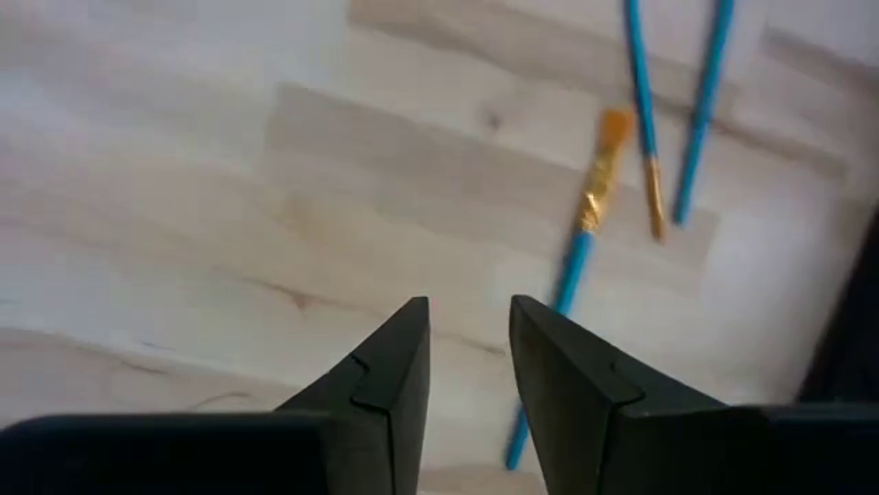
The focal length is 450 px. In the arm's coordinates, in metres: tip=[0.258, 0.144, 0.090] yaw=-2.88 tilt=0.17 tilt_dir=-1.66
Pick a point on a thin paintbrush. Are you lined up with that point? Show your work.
Thin paintbrush: at (618, 118)
Spot straight below the gripper: (447, 240)
Error right in the picture: about 0.079 m
Error up in the picture: about 0.055 m
Picture right, in the arm's axes = (cos(yaw), sin(yaw)) = (cos(-2.88), sin(-2.88)) = (-0.966, -0.259)
Picture up, in the arm's axes = (-sin(yaw), cos(yaw)) = (0.259, -0.966)
Move = error right * picture right + error up * picture up = 0.079 * (-0.966, -0.259) + 0.055 * (0.259, -0.966) = (-0.062, -0.074) m
New position = tip + move = (0.258, 0.144) + (-0.062, -0.074) = (0.196, 0.070) m
Distance to move = sqrt((-0.062)^2 + (-0.074)^2) = 0.097 m
Lined up (within 0.02 m)? 0.097 >= 0.02, so no
